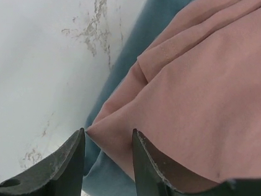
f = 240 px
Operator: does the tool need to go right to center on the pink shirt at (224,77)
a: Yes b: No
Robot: a: Yes
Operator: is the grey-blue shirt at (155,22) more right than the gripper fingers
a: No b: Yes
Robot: b: Yes
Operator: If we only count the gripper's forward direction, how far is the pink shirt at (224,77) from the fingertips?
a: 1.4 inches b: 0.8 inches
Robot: a: 1.4 inches
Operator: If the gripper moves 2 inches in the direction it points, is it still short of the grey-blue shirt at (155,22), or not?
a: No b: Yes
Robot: b: Yes
